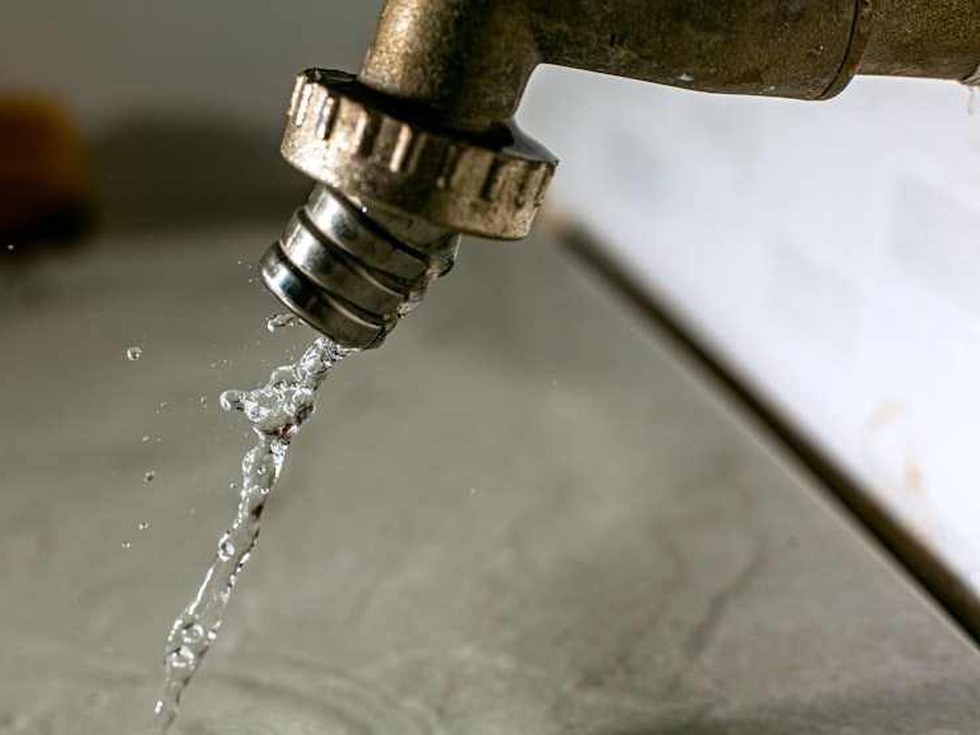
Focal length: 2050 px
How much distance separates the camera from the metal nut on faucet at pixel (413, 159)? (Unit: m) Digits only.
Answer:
0.269
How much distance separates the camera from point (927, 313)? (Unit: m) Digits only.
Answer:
0.375
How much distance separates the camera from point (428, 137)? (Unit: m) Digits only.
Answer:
0.269
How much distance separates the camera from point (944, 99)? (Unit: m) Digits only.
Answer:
0.366
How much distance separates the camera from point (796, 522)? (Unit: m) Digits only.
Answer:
0.396
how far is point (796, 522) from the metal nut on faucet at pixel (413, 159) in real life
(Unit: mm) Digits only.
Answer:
163
